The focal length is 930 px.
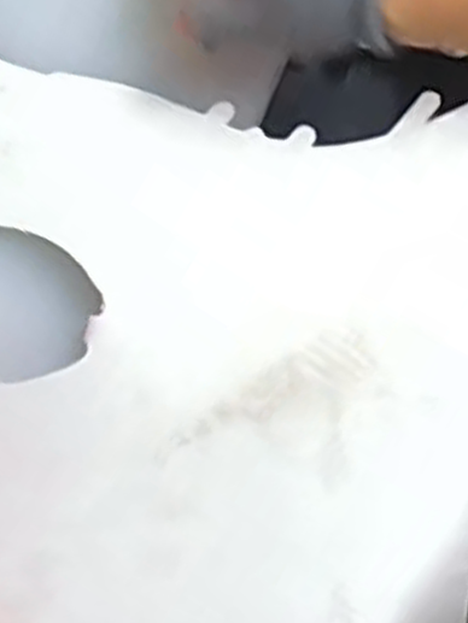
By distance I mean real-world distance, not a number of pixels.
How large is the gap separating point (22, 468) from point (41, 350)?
58mm

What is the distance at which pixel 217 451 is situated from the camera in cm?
42.7

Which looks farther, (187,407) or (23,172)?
(23,172)

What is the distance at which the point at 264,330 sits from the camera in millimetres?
432

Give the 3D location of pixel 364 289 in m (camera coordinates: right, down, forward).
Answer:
(0.061, -0.010, 0.436)

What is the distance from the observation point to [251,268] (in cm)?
44.6

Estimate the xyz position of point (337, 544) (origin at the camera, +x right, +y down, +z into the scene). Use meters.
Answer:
(0.047, 0.107, 0.423)

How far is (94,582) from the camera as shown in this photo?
0.414 meters

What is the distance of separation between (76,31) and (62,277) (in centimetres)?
15.2

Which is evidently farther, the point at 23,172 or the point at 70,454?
the point at 23,172

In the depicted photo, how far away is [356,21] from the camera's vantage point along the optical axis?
0.422 meters

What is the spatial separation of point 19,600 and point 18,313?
0.136 metres

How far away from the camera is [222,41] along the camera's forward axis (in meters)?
0.465

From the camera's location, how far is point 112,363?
440mm

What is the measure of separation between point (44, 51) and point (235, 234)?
0.541 ft

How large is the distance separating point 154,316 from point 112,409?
0.158 feet

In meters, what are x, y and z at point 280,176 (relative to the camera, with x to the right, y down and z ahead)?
(0.023, -0.066, 0.461)

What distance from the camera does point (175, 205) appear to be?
0.468 metres

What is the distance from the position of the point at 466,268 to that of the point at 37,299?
0.206 meters

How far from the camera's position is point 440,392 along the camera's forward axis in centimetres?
43.4

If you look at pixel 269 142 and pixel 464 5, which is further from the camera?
pixel 269 142
